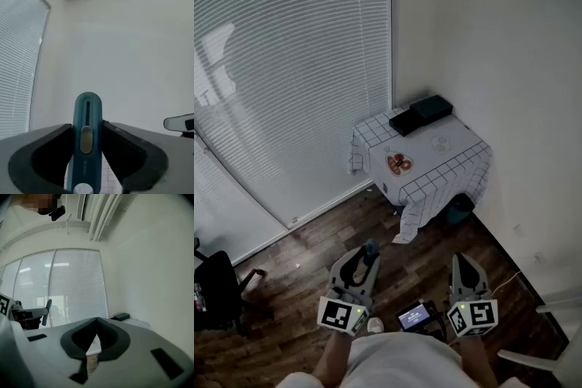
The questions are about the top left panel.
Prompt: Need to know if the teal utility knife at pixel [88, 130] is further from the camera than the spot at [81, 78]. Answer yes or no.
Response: No.

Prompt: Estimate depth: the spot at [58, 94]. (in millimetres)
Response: 1144 mm.

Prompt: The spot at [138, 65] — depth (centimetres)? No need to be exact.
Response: 95 cm.

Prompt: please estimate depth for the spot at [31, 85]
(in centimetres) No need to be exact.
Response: 90 cm.

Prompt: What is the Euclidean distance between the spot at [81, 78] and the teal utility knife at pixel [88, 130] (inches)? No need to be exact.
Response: 40 in.

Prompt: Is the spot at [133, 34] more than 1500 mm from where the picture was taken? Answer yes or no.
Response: No.

